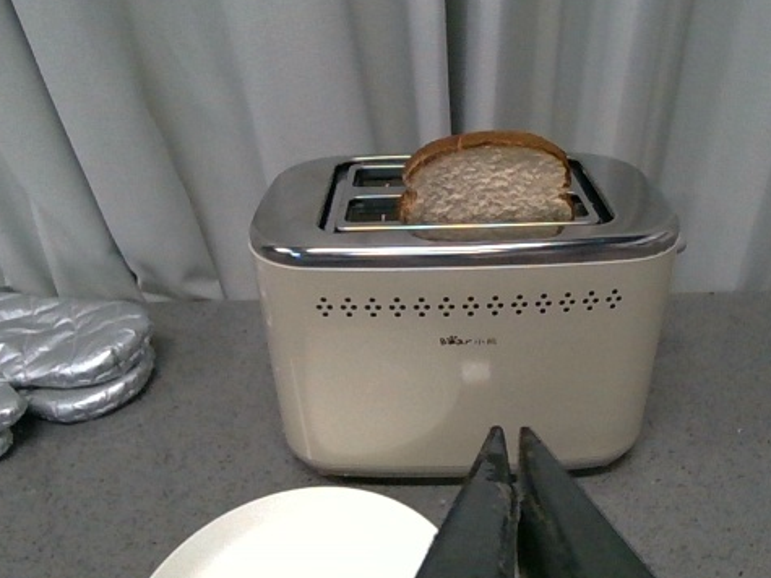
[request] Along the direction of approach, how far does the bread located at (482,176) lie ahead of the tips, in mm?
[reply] 284
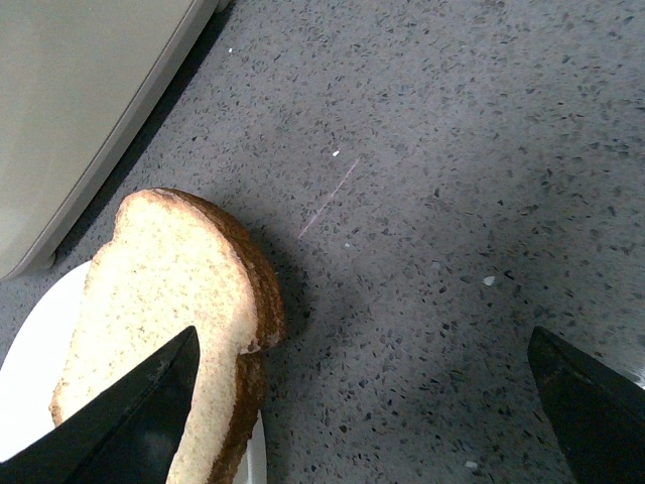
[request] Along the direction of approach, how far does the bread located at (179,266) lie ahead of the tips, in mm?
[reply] 46
